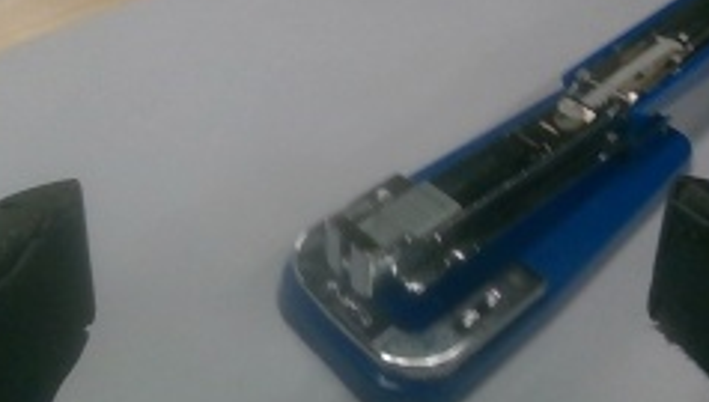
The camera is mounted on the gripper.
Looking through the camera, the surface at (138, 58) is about 26.3 cm away.
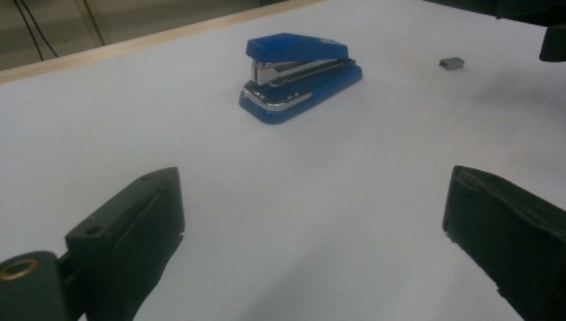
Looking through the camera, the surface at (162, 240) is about 7.7 cm away.
